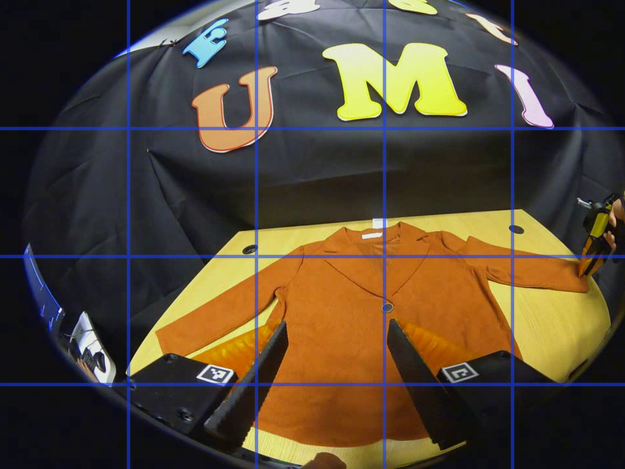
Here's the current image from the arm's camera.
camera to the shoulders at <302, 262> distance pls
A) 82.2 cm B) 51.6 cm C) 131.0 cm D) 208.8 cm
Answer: B
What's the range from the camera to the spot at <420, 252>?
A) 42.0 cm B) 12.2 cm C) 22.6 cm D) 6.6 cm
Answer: A
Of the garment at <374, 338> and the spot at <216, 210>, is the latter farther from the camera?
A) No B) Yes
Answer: B
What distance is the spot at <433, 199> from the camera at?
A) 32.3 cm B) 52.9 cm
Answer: B
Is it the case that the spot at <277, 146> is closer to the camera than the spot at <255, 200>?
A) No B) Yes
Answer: B
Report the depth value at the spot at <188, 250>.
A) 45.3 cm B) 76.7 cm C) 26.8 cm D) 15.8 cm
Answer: B
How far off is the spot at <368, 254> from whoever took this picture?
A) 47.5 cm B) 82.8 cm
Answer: A
